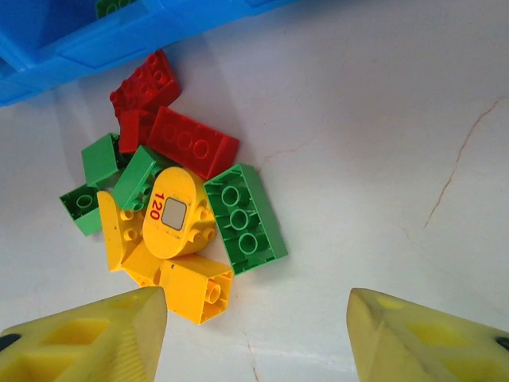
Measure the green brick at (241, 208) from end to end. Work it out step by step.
Physical size ≈ 6.3 cm
Opposite edges: (228, 169), (262, 265)
Size in pixels = sqrt((262 - 228)^2 + (265 - 169)^2) = 102 px
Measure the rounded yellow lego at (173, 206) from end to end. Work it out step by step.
Physical size ≈ 5.8 cm
Opposite edges: (164, 170), (185, 254)
Size in pixels = sqrt((185 - 164)^2 + (254 - 170)^2) = 87 px
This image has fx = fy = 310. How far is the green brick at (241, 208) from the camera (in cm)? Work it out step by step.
Distance = focal length * physical size / size in pixels = 310 * 6.3 / 102 = 19.1 cm
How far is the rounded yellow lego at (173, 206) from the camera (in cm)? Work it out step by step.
Distance = focal length * physical size / size in pixels = 310 * 5.8 / 87 = 20.7 cm
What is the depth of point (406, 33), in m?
0.17
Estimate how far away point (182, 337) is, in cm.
23.9
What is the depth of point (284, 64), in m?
0.21
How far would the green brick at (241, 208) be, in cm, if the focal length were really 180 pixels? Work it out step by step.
Distance = focal length * physical size / size in pixels = 180 * 6.3 / 102 = 11.1 cm
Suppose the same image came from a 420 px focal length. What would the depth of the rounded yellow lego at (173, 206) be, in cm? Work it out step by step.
Distance = focal length * physical size / size in pixels = 420 * 5.8 / 87 = 28.0 cm
